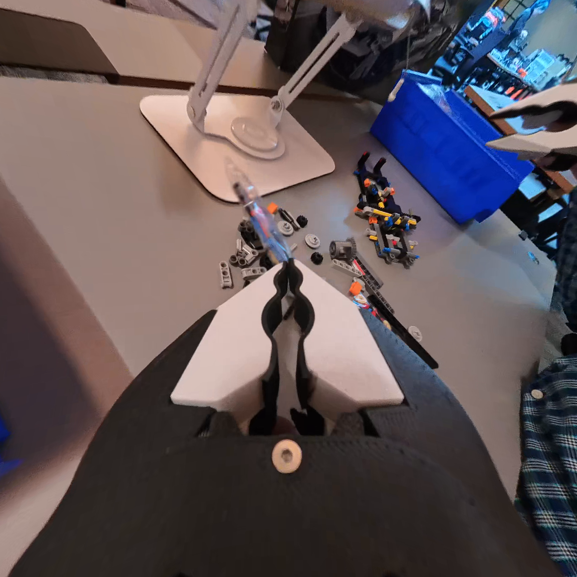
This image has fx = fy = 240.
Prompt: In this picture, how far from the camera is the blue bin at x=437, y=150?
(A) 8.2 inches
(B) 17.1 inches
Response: B

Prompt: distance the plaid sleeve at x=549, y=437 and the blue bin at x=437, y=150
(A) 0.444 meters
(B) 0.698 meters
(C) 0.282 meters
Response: A

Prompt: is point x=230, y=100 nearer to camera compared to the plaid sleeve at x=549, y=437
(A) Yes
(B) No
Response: B

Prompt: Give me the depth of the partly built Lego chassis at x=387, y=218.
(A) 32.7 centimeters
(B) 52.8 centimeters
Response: A

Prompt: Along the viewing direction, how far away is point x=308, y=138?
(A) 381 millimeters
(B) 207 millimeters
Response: A

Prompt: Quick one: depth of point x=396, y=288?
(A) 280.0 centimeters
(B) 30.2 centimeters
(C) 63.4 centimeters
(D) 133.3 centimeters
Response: B

